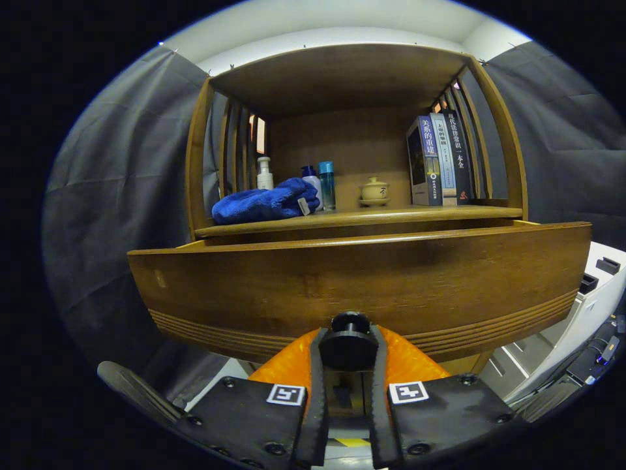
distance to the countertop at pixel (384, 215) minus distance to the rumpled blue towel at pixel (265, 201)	-0.071 meters
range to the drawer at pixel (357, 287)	0.151 meters
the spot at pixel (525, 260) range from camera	0.115 meters
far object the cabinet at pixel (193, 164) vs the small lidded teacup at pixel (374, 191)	the small lidded teacup
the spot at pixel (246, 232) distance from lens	0.344 meters
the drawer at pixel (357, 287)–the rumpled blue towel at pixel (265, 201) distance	0.252 meters
